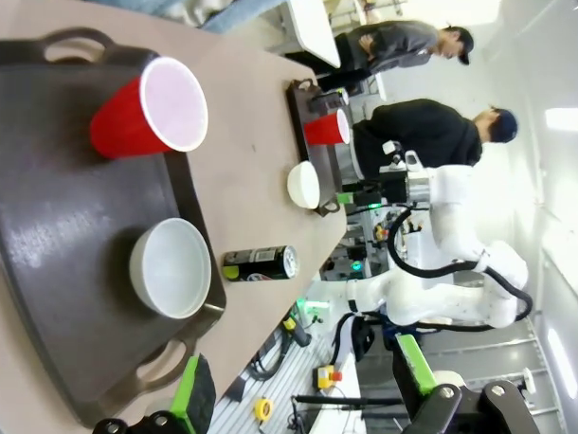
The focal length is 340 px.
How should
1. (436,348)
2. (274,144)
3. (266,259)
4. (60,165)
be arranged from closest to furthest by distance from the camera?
(60,165) → (266,259) → (274,144) → (436,348)

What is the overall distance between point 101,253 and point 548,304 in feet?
13.363

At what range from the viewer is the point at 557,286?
2.731m

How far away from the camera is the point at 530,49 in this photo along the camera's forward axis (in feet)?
9.005

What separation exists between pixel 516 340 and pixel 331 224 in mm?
3433

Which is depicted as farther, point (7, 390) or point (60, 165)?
point (60, 165)

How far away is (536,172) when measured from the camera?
311.6 cm

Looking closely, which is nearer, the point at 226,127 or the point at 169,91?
the point at 169,91

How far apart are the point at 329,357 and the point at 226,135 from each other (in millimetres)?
1015

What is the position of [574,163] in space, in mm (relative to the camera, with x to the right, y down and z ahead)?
(2638, -504, 2362)

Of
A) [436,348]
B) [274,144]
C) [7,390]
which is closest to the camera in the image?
[7,390]

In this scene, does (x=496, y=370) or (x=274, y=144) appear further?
(x=496, y=370)

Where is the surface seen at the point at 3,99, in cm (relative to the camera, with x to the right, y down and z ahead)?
(-27.2, -11.5, 23.3)

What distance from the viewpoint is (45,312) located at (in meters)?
0.271

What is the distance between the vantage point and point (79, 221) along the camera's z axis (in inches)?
12.77

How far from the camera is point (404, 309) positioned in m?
0.953

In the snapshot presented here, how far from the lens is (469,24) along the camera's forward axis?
335.4 cm

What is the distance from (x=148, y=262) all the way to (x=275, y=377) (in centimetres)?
66.8

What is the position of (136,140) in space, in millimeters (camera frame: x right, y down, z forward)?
(-144, -73, 299)

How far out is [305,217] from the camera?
2.919 feet

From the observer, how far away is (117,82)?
38.7 centimetres

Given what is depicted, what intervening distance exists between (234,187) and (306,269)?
326 mm

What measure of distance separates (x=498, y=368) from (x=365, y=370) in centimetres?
147.6
